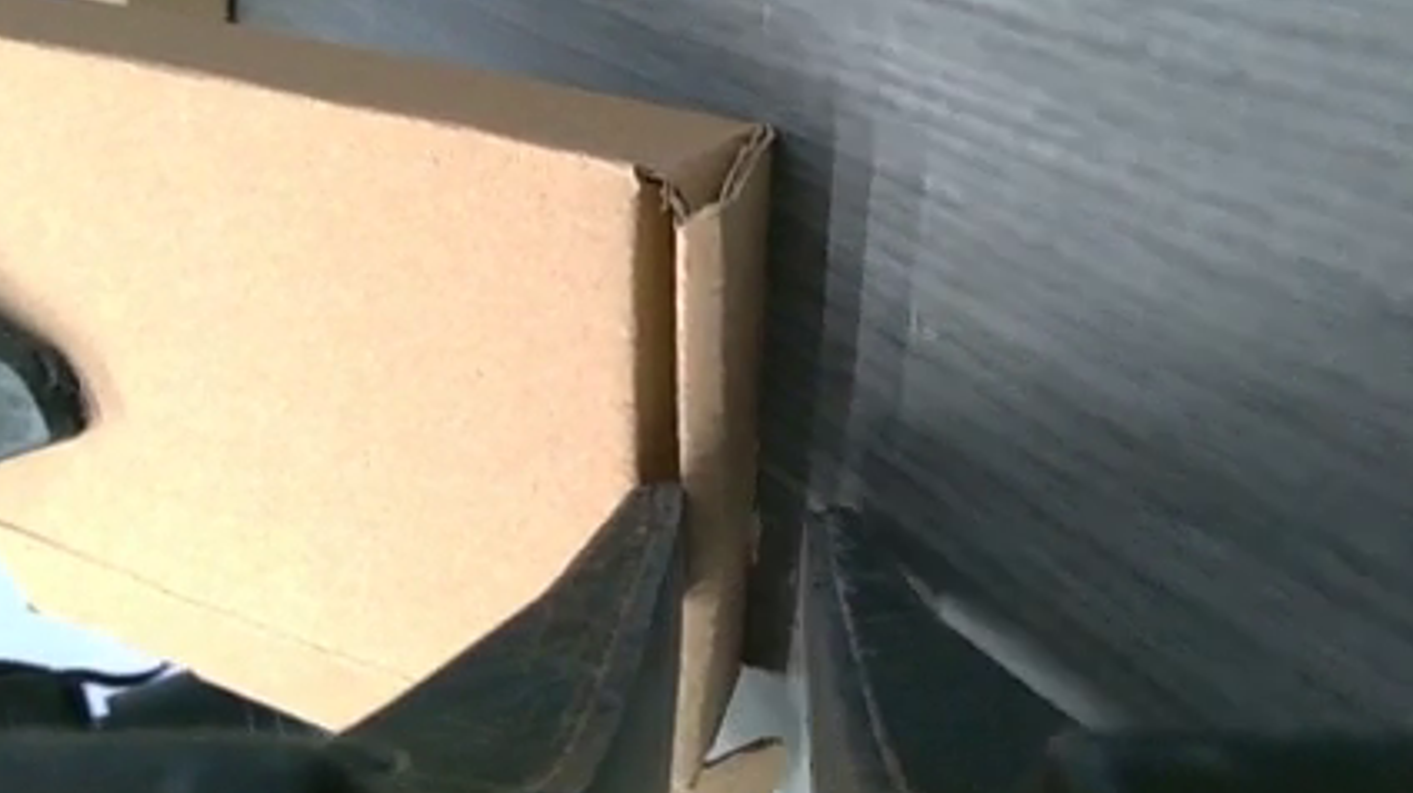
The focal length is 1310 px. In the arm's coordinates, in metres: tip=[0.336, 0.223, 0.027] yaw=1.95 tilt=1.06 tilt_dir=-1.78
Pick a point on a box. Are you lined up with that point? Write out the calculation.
Box: pixel (384, 311)
Going straight down, the gripper lands at: (832, 491)
Error right in the picture ≈ -0.035 m
Error up in the picture ≈ 0.020 m
Picture right, in the arm's axes = (cos(yaw), sin(yaw)) = (cos(1.95), sin(1.95)) = (-0.370, 0.929)
Picture up, in the arm's axes = (-sin(yaw), cos(yaw)) = (-0.929, -0.370)
Move = error right × picture right + error up × picture up = -0.035 × (-0.370, 0.929) + 0.020 × (-0.929, -0.370) = (-0.006, -0.040) m
New position = tip + move = (0.336, 0.223) + (-0.006, -0.040) = (0.330, 0.183) m
Length of the move = √((-0.006)² + (-0.040)²) = 0.040 m
Lined up (within 0.02 m)? 0.040 ≥ 0.02, so no
